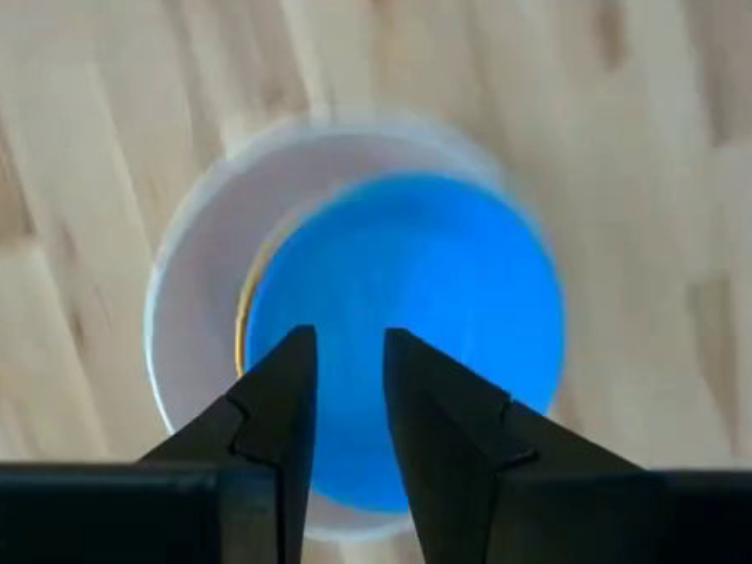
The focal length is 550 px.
How far is the fingertip position from the blue bowl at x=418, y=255?
Approx. 0.101 meters.
